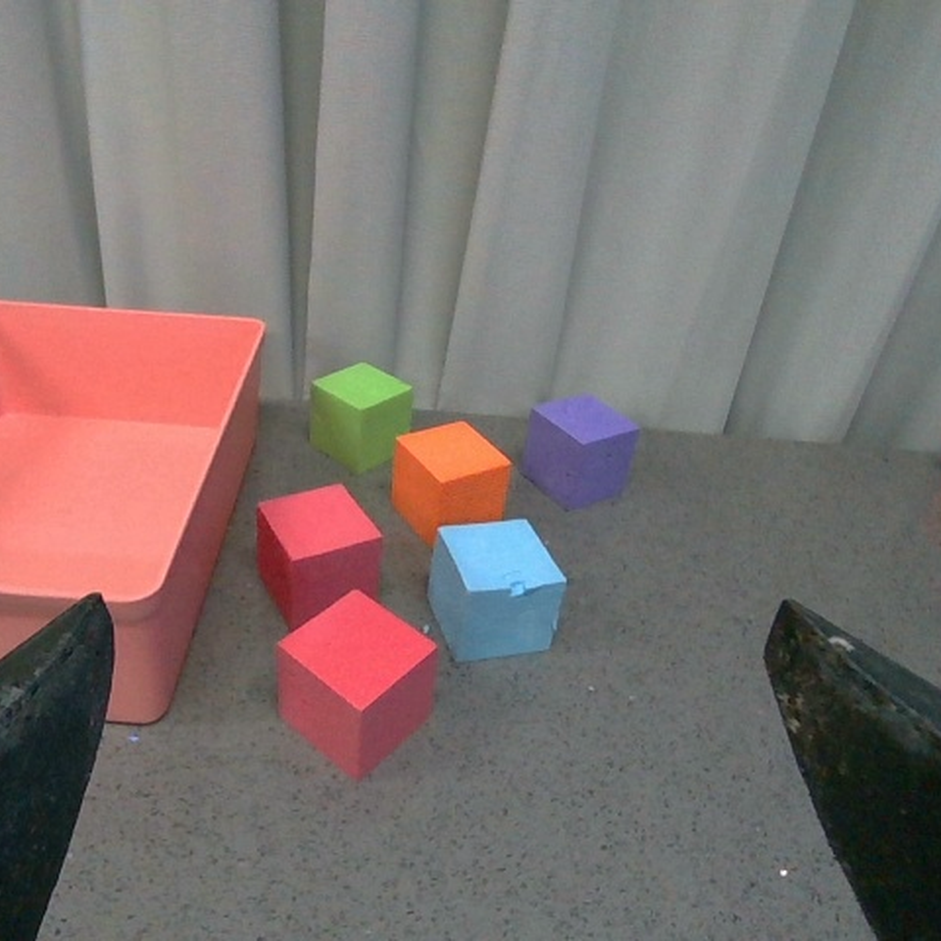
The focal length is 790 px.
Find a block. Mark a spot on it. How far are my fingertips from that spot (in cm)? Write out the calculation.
Where the fingertips would meet: at (430, 646), depth ~ 10.2 cm
Block: at (355, 671), depth ~ 37.9 cm
Forward = object depth - fingertip depth = 37.9 - 10.2 = 27.7 cm
Right of the fingertips ~ -1.2 cm
Down from the fingertips ~ 7.0 cm
Total distance = sqrt(forward**2 + right**2 + down**2) = sqrt(27.7**2 + (-1.2)**2 + 7.0**2) = 28.6 cm
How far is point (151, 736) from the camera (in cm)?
41.2
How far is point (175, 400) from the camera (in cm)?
66.4
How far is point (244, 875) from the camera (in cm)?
35.0
